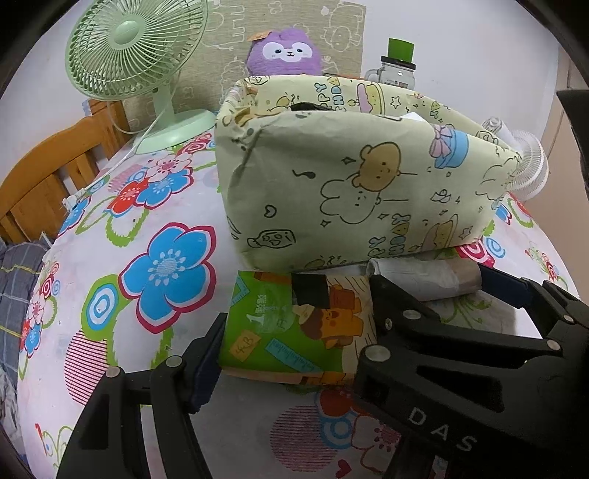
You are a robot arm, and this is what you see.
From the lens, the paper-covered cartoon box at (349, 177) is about 8.5 cm away.
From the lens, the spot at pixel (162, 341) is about 11.3 cm away.
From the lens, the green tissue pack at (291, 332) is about 9.4 cm away.
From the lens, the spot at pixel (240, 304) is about 10.3 cm away.
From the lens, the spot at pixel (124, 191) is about 21.6 cm away.
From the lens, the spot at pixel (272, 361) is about 8.7 cm away.
